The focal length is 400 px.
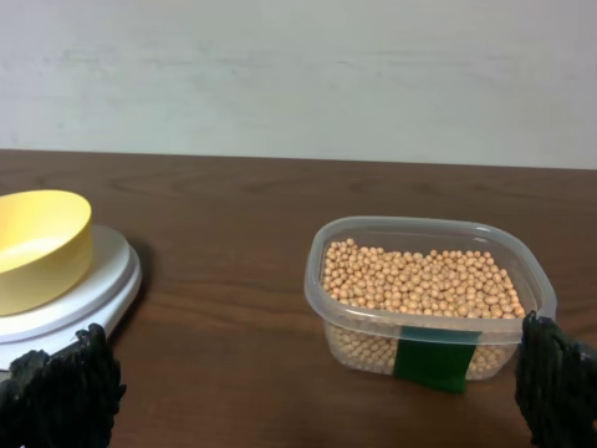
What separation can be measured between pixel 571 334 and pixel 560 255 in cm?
11.6

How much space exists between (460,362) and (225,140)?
1.567ft

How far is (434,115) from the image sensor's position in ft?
1.853

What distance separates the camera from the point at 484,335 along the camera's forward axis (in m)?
0.230

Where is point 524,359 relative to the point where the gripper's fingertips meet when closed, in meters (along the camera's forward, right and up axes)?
(-0.008, 0.048, 0.005)

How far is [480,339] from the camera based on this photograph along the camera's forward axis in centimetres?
23.1

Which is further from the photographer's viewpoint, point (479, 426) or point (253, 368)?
point (253, 368)

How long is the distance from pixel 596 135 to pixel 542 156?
0.072m

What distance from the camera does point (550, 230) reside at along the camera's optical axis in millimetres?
443

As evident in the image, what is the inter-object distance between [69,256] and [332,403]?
215mm

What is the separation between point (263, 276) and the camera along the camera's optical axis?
0.385 metres

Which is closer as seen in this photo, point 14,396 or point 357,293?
point 14,396

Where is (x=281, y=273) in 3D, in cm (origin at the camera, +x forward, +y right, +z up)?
(38.9, -1.6, -4.7)

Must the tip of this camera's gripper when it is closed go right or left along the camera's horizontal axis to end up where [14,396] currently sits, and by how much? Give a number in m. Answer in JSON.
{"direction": "left", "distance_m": 0.052}

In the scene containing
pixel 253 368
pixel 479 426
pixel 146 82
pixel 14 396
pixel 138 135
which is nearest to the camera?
pixel 14 396

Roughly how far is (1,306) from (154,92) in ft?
1.323

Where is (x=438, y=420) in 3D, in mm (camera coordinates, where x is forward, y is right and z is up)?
(258, 91, -127)

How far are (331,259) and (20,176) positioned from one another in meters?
0.530

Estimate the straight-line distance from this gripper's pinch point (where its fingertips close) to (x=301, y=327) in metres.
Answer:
0.239

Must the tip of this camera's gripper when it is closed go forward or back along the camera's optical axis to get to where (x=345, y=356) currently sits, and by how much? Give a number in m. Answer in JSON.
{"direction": "forward", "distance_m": 0.187}

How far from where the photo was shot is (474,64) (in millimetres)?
524

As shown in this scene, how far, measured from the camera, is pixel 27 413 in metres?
0.071

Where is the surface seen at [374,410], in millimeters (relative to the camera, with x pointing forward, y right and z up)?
(265, 51, -123)

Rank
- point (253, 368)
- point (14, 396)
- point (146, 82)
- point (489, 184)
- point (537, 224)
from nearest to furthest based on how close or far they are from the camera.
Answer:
point (14, 396) → point (253, 368) → point (537, 224) → point (489, 184) → point (146, 82)

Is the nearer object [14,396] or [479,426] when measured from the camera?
[14,396]

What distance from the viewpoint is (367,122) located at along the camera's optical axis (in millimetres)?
583

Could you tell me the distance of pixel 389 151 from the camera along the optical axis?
1.971 ft
